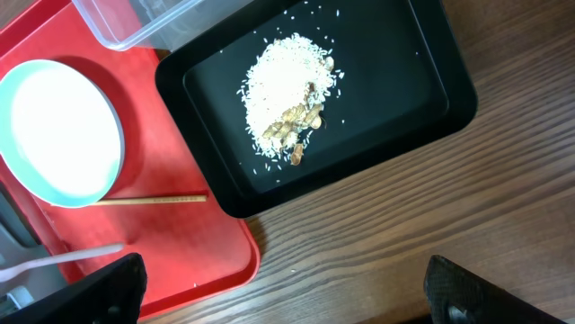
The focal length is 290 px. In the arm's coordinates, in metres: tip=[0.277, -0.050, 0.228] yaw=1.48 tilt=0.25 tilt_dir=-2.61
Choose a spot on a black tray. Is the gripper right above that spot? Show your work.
Black tray: pixel (406, 103)
Going straight down, the gripper lands at: (318, 147)
Offset right in the image ≈ 0.088 m
Offset up in the image ≈ 0.047 m
Image right, in the arm's axes = (cos(yaw), sin(yaw)) = (cos(1.48), sin(1.48)) = (0.091, 0.996)
Image up, in the arm's axes = (-sin(yaw), cos(yaw)) = (-0.996, 0.091)
Move = offset right · image right + offset up · image up = 0.088 · (0.091, 0.996) + 0.047 · (-0.996, 0.091) = (-0.039, 0.092) m
Target = tip + move = (0.277, -0.050) + (-0.039, 0.092) = (0.238, 0.042) m
Distance to move = √((-0.039)² + 0.092²) = 0.100 m
Lined up (within 0.02 m)? 0.100 ≥ 0.02, so no
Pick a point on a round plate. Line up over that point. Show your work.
Round plate: pixel (60, 129)
Going straight down, the gripper lands at: (318, 147)
Offset right in the image ≈ -0.332 m
Offset up in the image ≈ 0.013 m
Image right, in the arm's axes = (cos(yaw), sin(yaw)) = (cos(1.48), sin(1.48)) = (0.091, 0.996)
Image up, in the arm's axes = (-sin(yaw), cos(yaw)) = (-0.996, 0.091)
Move = offset right · image right + offset up · image up = -0.332 · (0.091, 0.996) + 0.013 · (-0.996, 0.091) = (-0.043, -0.329) m
Target = tip + move = (0.277, -0.050) + (-0.043, -0.329) = (0.234, -0.379) m
Distance to move = √((-0.043)² + (-0.329)²) = 0.332 m
Already lined up (within 0.02 m)? 0.332 ≥ 0.02, so no
